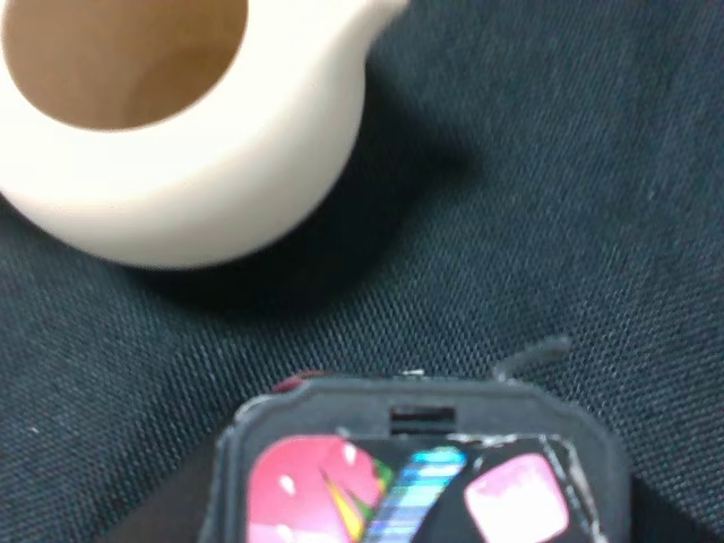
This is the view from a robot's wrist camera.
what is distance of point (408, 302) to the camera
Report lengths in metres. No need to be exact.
0.18
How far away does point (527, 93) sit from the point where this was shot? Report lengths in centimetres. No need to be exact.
19
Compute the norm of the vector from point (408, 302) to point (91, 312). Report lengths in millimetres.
83
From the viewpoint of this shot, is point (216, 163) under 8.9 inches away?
yep
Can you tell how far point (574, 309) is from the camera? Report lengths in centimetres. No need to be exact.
18
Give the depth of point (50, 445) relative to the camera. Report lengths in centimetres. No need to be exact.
17
